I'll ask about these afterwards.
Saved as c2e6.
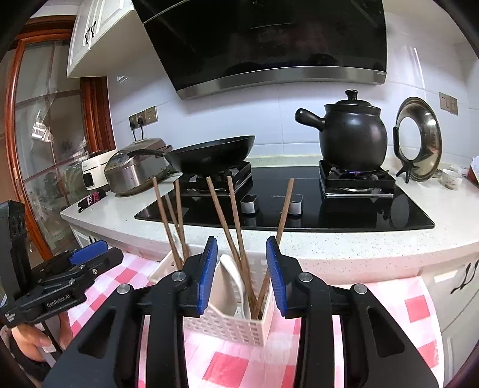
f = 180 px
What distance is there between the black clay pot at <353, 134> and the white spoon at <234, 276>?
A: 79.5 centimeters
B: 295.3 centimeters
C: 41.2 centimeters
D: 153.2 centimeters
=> C
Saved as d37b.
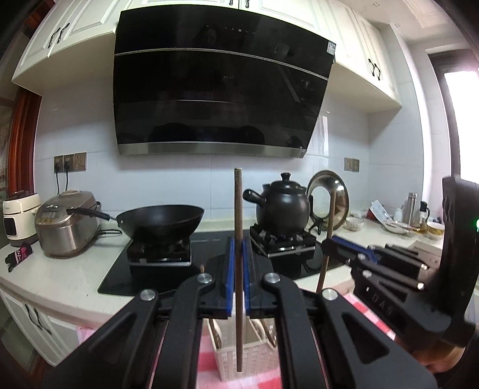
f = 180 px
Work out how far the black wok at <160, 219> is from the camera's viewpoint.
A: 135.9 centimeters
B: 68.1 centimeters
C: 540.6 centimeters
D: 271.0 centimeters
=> B
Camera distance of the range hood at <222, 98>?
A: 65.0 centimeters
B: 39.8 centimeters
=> A
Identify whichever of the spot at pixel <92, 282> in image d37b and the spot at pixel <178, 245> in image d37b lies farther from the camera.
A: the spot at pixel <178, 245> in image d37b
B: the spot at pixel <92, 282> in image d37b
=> A
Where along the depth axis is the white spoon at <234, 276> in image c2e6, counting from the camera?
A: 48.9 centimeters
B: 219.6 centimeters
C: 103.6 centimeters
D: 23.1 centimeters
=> D
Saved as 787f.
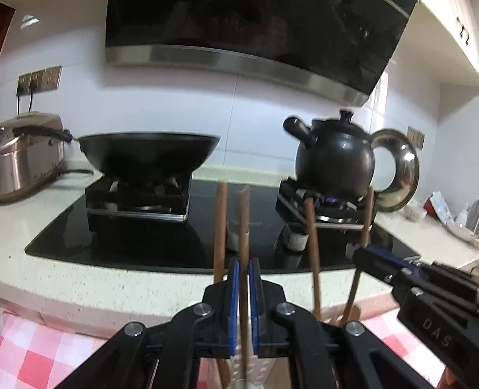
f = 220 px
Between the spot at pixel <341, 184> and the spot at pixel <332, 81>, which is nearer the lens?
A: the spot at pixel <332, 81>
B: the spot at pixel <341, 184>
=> B
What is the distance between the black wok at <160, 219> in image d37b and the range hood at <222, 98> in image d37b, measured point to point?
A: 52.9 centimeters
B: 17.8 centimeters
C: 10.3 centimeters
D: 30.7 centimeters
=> A
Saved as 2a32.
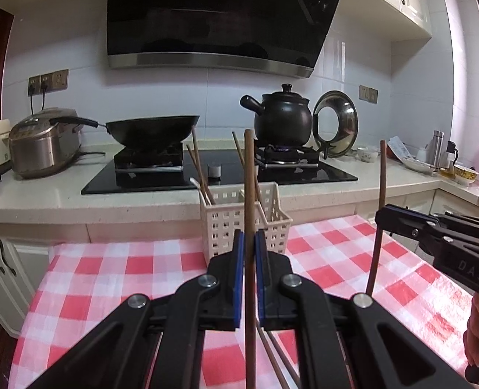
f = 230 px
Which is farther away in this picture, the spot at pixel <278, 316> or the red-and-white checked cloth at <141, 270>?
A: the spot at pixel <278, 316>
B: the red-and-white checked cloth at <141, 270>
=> B
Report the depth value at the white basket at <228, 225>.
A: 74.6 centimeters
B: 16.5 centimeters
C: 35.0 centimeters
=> C
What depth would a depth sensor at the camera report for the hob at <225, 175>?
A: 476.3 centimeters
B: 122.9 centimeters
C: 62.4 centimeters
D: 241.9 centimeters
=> C
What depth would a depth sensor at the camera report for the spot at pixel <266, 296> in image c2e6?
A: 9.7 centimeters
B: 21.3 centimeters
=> B
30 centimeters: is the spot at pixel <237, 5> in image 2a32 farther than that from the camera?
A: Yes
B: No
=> A
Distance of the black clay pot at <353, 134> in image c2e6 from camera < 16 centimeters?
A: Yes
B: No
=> B
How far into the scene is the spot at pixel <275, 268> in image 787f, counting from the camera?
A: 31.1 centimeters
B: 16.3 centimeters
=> A
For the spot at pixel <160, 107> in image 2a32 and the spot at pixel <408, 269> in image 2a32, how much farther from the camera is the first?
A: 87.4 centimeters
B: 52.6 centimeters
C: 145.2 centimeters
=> B
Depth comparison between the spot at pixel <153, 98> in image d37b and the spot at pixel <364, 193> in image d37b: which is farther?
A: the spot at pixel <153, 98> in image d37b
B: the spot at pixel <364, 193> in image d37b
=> B
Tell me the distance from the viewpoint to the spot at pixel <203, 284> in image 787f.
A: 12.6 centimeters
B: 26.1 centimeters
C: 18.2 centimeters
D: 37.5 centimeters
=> B
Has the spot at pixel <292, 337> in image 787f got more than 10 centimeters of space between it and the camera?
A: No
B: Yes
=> A
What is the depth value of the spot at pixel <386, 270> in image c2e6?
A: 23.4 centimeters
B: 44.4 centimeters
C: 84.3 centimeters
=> A
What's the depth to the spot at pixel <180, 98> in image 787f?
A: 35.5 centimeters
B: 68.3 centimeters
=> B
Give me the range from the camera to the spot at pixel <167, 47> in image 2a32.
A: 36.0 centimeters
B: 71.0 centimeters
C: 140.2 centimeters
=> B
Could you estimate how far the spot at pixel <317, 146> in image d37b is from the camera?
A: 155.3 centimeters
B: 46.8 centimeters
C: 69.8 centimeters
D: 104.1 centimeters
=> D
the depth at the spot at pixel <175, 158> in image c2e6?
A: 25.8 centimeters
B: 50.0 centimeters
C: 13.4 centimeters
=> B
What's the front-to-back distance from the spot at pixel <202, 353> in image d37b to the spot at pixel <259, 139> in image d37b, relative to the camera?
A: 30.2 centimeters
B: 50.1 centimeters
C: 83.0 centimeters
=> B
